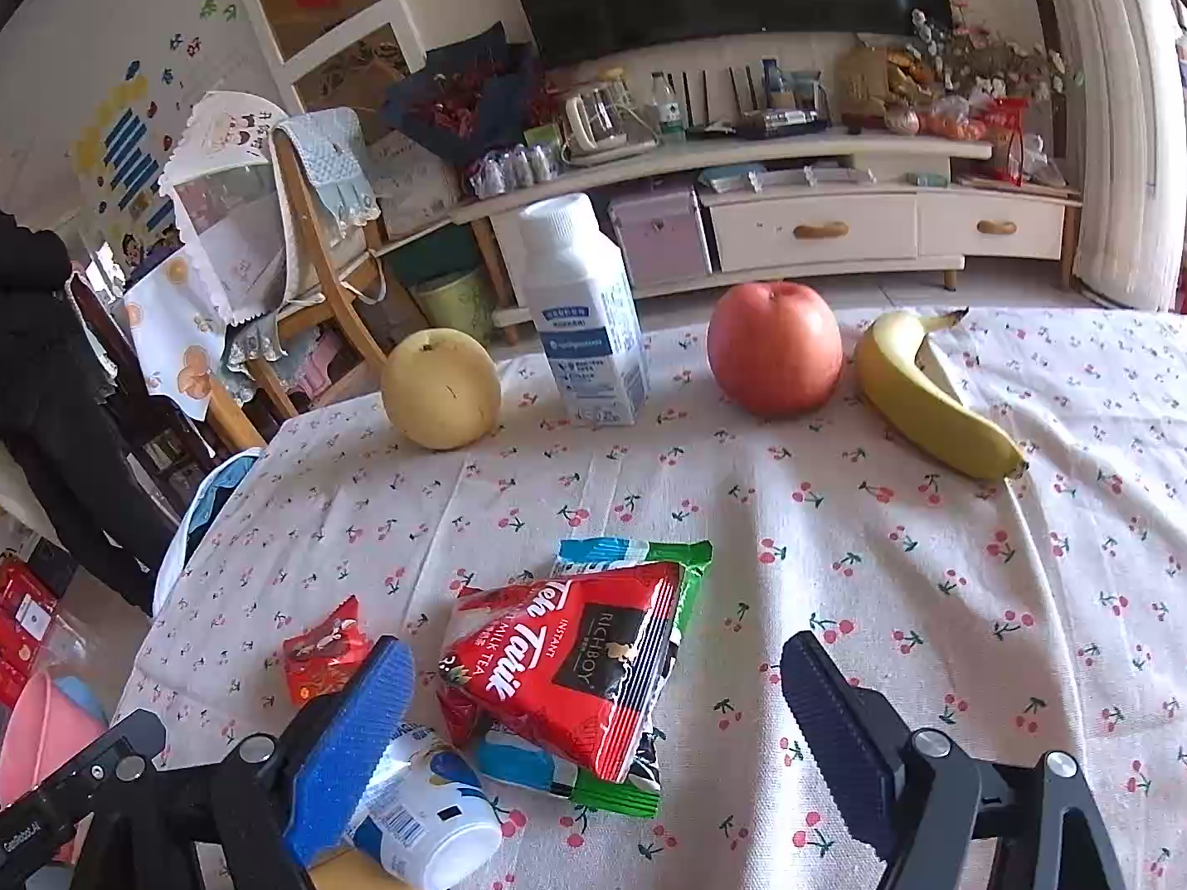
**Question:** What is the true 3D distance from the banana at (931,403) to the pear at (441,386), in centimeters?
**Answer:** Looks like 27.6 centimeters.

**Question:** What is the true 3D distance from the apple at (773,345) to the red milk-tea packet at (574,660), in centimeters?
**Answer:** Looks like 18.0 centimeters.

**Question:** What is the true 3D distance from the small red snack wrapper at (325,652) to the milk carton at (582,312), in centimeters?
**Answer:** Looks like 21.6 centimeters.

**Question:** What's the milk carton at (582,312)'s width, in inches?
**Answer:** Probably around 2.2 inches.

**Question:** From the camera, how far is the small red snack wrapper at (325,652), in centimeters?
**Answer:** The camera is 21.8 centimeters from the small red snack wrapper at (325,652).

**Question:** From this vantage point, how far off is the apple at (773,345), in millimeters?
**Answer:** It's 241 millimeters away.

